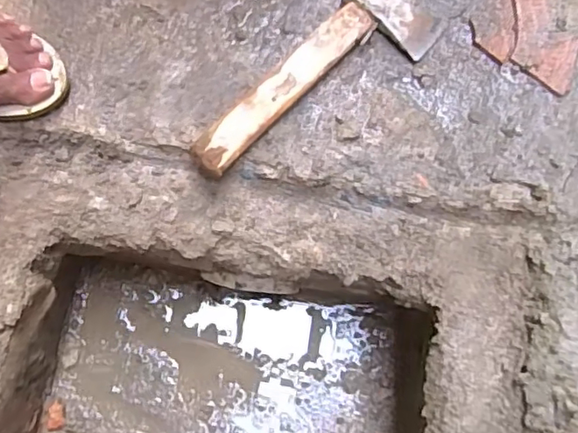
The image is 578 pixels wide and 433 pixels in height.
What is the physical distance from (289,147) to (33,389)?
15.52 inches

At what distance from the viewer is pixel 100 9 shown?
58.8 centimetres

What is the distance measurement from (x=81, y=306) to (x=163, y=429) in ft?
0.58

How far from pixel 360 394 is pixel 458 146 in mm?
330

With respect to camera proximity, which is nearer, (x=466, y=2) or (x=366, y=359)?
(x=466, y=2)

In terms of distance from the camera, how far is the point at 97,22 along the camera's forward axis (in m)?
0.58

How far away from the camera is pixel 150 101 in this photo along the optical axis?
1.842 feet

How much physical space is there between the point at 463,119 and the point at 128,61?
33.1 cm

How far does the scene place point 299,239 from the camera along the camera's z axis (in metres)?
0.57

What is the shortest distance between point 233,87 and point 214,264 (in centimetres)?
17.5

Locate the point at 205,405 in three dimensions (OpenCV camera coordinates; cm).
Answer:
(-10.0, 22.3, 71.9)

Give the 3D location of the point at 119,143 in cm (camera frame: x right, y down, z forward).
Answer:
(-16.3, -7.1, 55.9)

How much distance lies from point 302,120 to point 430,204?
142 mm

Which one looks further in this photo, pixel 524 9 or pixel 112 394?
pixel 112 394

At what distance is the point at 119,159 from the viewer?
570 mm

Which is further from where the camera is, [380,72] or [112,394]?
[112,394]

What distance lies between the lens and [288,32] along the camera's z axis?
1.917ft

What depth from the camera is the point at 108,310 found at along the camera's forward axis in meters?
0.75

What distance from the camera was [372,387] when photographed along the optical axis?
2.409 ft

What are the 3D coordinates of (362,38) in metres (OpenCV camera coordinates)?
(0.071, -0.173, 0.577)

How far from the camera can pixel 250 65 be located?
1.887 feet
